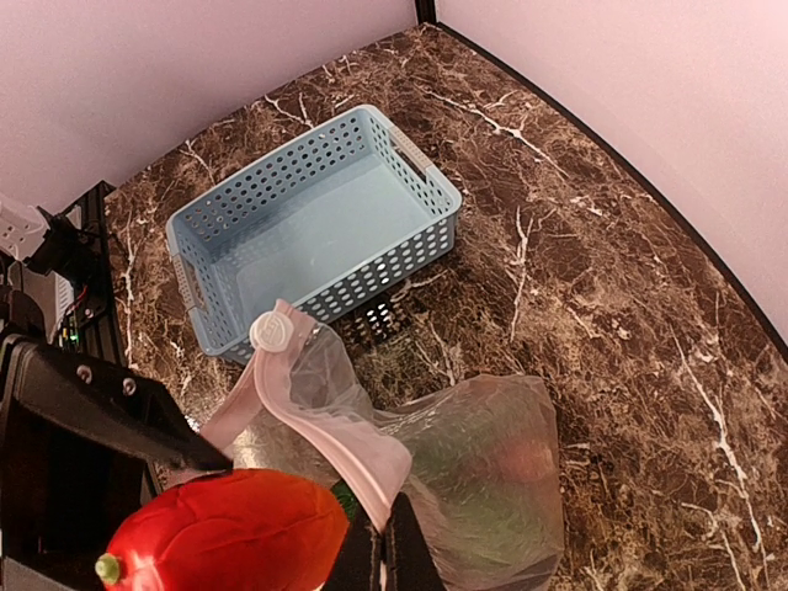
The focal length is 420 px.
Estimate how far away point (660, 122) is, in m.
0.411
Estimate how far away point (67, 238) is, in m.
0.479
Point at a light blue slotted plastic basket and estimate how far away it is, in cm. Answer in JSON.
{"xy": [333, 218], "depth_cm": 51.8}
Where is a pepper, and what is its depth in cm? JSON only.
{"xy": [259, 530], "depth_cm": 9.4}
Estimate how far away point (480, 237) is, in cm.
47.5
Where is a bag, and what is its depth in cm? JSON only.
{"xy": [469, 450], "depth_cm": 36.8}
